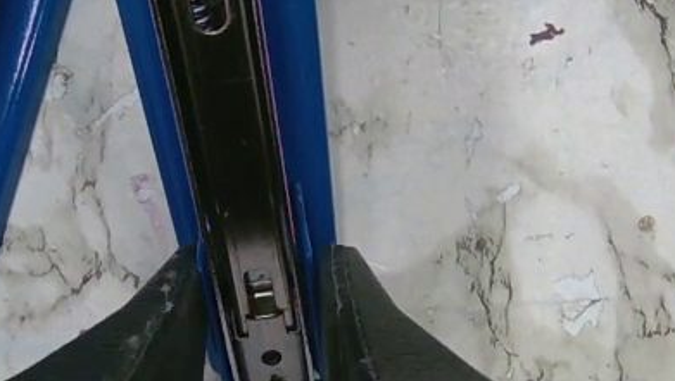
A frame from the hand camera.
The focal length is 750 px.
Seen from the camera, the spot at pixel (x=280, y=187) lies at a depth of 12.9 cm.
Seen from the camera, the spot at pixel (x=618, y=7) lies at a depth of 19.0 cm.
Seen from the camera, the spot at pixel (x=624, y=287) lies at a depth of 18.7 cm.
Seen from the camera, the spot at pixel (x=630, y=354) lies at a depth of 18.7 cm.
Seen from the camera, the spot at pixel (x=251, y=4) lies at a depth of 11.4 cm.
